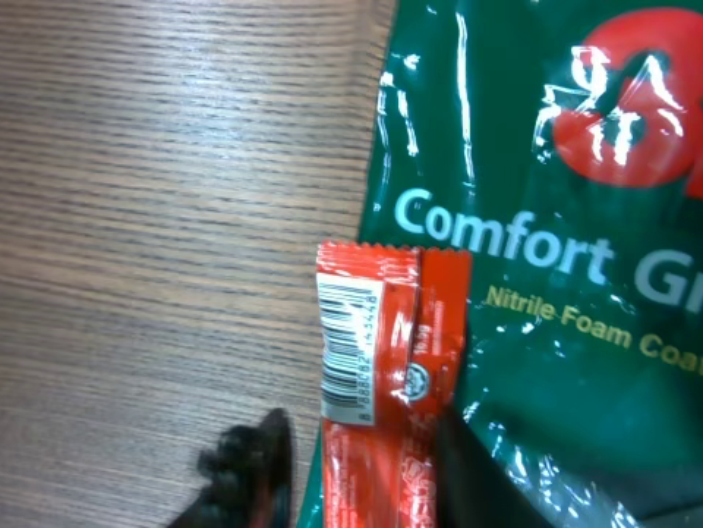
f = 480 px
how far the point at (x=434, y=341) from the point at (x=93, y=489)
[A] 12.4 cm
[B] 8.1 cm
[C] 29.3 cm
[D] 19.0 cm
A
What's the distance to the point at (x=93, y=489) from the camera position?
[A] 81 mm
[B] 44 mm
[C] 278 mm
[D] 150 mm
D
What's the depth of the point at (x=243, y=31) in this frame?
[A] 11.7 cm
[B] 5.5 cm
A
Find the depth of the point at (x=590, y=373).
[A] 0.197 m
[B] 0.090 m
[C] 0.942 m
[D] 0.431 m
B
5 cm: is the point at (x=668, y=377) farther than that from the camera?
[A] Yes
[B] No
A
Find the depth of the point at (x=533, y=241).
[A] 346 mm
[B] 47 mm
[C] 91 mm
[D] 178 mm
C
